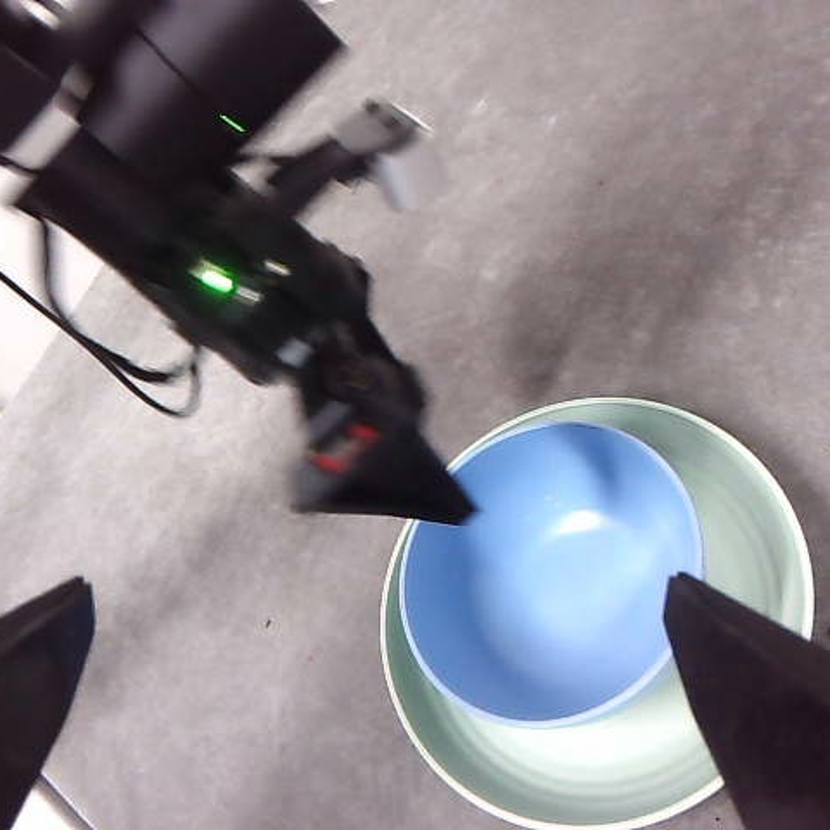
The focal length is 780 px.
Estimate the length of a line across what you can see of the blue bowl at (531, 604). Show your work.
Actual span ≈ 13.4 cm
Opposite edges: (493, 719), (604, 428)
Span in the image = √((604 - 493)² + (719 - 428)²) = 311 px
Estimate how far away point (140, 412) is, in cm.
67.2
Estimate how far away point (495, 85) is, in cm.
62.7
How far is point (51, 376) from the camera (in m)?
0.80
